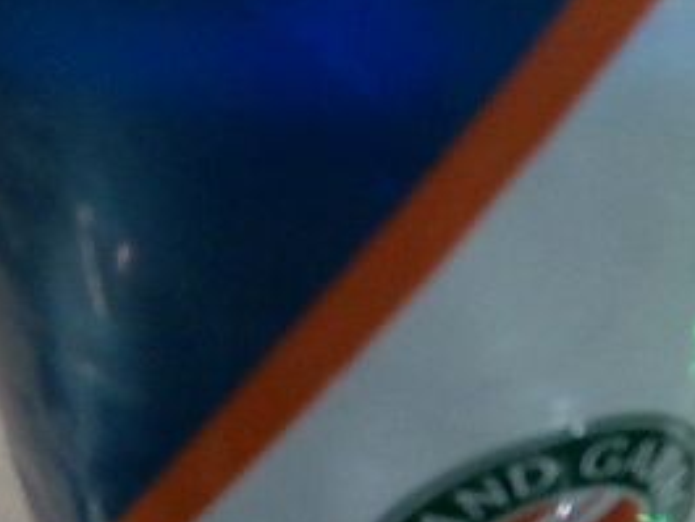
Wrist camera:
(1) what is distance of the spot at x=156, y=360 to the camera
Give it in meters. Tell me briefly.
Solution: The z-distance from the camera to the spot at x=156, y=360 is 0.103 m.
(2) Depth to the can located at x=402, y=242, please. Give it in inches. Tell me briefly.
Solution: The range from the camera to the can located at x=402, y=242 is 3.7 in.
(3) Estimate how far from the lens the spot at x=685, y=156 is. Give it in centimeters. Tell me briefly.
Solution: The camera sees the spot at x=685, y=156 at a depth of 10.3 cm.
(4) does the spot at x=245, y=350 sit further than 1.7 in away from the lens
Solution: yep
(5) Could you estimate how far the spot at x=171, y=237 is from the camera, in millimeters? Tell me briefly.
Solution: The spot at x=171, y=237 has a depth from the camera of 97 mm.
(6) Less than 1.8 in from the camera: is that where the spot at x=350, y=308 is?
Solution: nope
